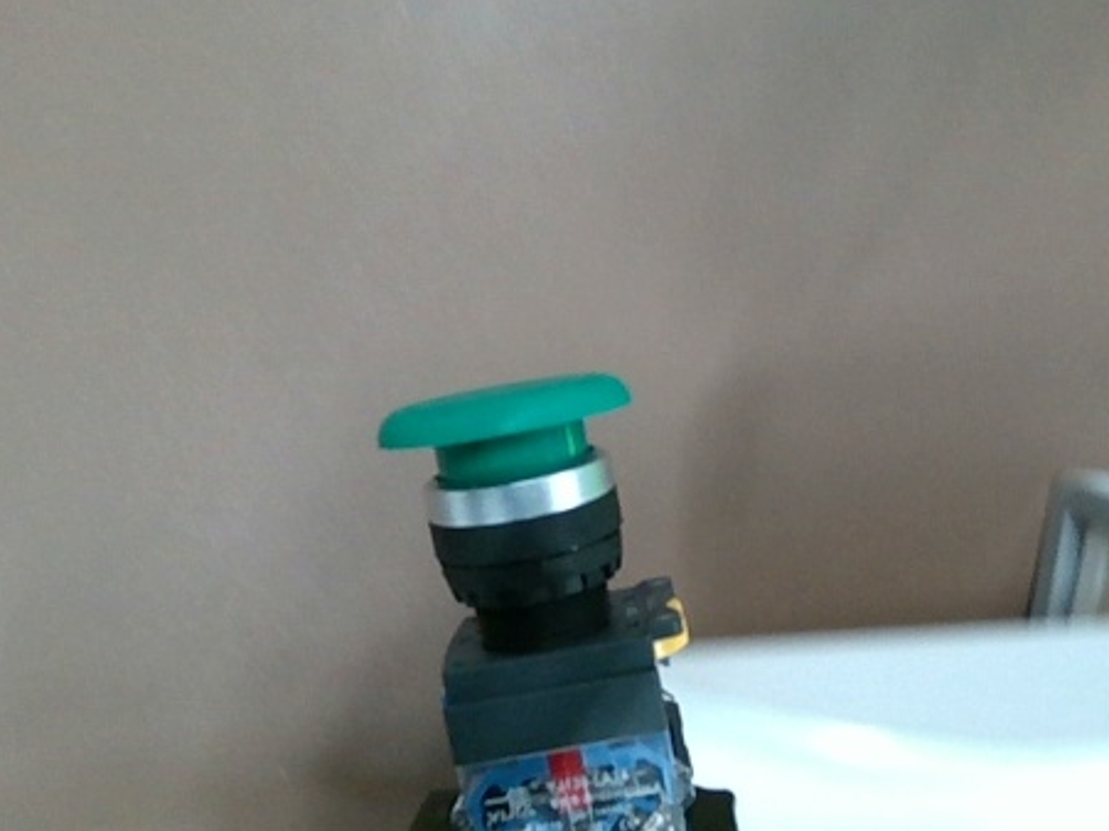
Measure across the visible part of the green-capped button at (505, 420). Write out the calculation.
Real size: about 1.4 cm
Endpoints: (500, 387), (515, 479)
Size in pixels = sqrt((515 - 500)^2 + (479 - 387)^2) = 93 px
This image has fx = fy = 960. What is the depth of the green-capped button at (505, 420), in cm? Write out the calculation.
Distance from the camera = focal length * real size / size in pixels = 960 * 1.4 / 93 = 14.5 cm
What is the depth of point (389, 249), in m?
0.290
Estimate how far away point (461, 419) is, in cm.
13.6
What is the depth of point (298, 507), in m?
0.313
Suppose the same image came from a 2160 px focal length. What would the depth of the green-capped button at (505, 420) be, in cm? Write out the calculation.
Distance from the camera = focal length * real size / size in pixels = 2160 * 1.4 / 93 = 32.5 cm
